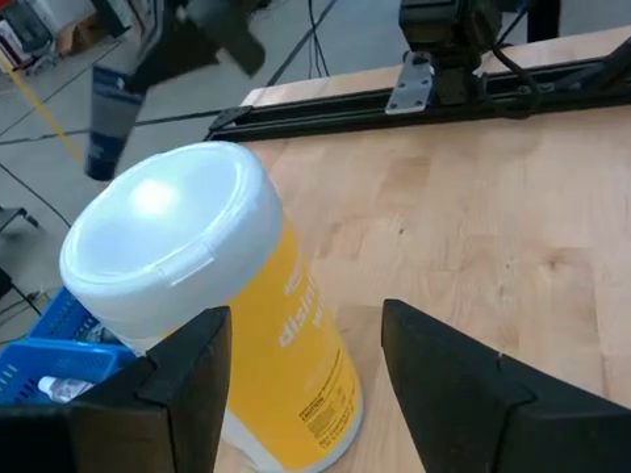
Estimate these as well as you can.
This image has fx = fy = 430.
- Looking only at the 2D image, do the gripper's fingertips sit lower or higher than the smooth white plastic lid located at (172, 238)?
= lower
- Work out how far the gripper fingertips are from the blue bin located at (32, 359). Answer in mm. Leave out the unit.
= 405
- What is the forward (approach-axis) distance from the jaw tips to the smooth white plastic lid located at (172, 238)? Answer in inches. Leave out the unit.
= 2.6
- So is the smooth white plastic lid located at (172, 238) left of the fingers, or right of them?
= left
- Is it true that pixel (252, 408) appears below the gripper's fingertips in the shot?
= yes
